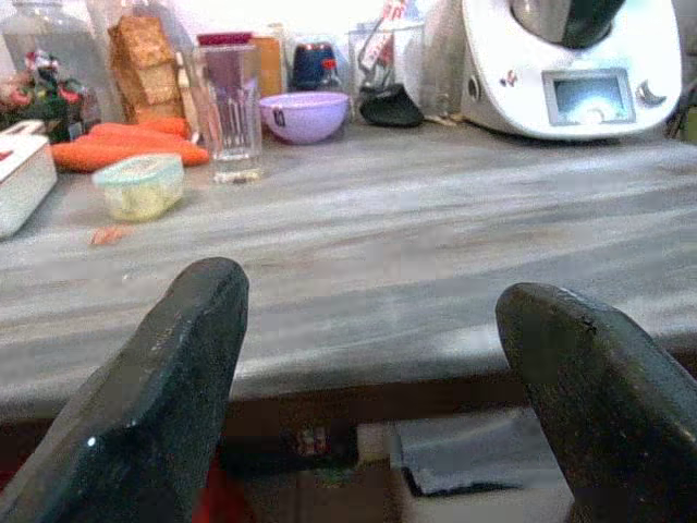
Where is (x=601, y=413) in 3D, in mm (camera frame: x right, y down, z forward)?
(39, 24, 68)

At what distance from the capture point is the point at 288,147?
653mm

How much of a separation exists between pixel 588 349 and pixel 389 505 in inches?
36.98

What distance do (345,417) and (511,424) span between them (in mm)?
588

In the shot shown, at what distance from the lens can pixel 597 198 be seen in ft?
1.379

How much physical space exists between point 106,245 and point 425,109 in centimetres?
58.7

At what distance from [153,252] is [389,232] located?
19.2 centimetres

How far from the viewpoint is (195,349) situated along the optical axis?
0.226 ft

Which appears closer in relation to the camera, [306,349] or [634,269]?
[306,349]

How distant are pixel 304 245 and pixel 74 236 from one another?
0.210 m

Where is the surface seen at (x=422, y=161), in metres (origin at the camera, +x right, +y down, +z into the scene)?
(0.087, -0.123, 0.556)

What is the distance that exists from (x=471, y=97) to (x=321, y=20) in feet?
1.015

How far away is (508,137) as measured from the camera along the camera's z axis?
25.87 inches

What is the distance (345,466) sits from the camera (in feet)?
3.120

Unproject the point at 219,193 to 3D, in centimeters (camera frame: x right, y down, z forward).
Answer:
(-14.3, -7.2, 47.8)

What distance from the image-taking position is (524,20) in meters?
0.624

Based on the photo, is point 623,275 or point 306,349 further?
point 623,275

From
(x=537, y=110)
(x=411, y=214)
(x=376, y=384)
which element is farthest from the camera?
(x=537, y=110)

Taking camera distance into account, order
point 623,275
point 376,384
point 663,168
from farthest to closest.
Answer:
point 663,168 → point 623,275 → point 376,384

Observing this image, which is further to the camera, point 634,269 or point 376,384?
point 634,269

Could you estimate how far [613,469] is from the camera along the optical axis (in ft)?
0.217

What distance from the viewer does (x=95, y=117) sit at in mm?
684

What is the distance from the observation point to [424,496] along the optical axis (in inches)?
27.02
